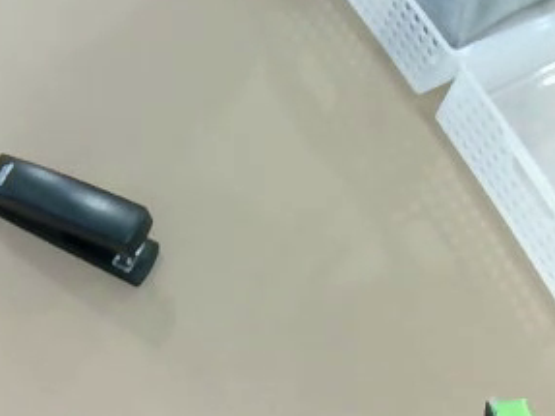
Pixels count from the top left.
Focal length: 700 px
Query: Compute the depth of the spot at pixel (374,146) in camera coordinates. Measure in cm.
Result: 53.3 cm
Query: Between the spot at pixel (198,360) and the spot at pixel (374,146), how far is it in cm?
Result: 21.3 cm
Query: I need to know: is the spot at pixel (356,264) over 27 cm from the camera? Reply YES or NO.
Result: YES
